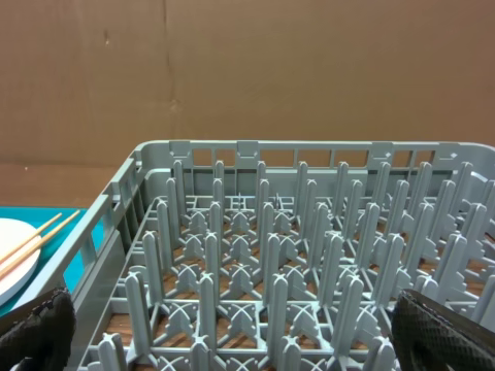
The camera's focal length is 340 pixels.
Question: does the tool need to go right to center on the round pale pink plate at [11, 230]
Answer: no

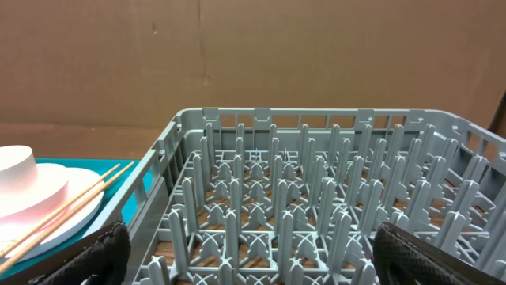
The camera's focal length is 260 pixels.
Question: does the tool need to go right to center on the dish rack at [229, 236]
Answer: no

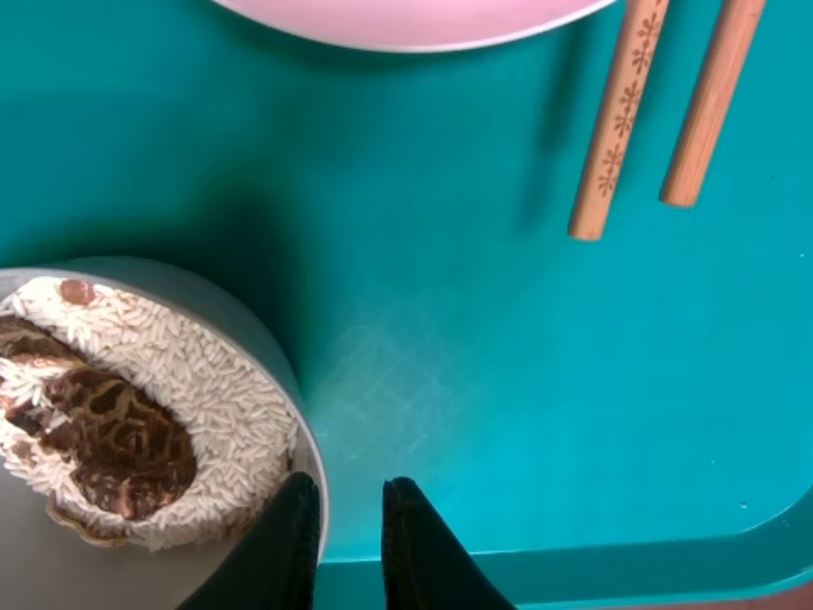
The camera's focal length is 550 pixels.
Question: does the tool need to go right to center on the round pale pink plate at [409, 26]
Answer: yes

